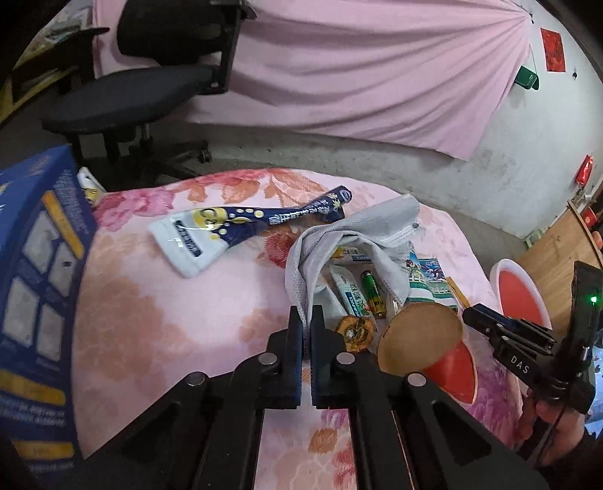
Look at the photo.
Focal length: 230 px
[request] The point at 158,238 or the point at 451,114, farther from camera?
[reply] The point at 451,114.
[request] Distance from the point at 361,378 to the point at 434,198? No need to be exact. Spell it out.
[reply] Sixty-one inches.
[request] Please report the distance between the lens and the point at 434,198. No need to be exact. Spell it out.
[reply] Fifty-one inches.
[request] Can you tell me which is farther away, the point at 386,114 or the point at 166,171?
[reply] The point at 386,114.
[request] What is the direct line distance between the point at 386,114 and the point at 181,244? No need to be exact. Spell it out.
[reply] Thirty-nine inches.
[request] Depth of the point at 181,244 from the viewer? No need to be exact. Spell it out.
[reply] Five inches.
[request] I want to know how far the point at 158,238 is from the point at 451,114. No need to be exact. Spell it out.
[reply] Forty-seven inches.
